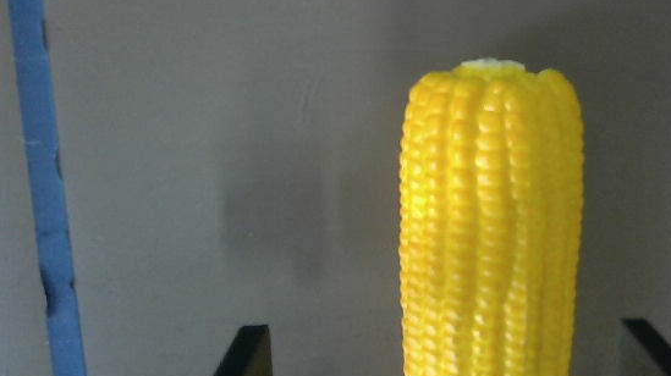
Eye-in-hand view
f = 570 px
**Sideways move to line up with the corn near 493,160, please.**
Roughly 1.2cm to the right for the corn near 493,160.

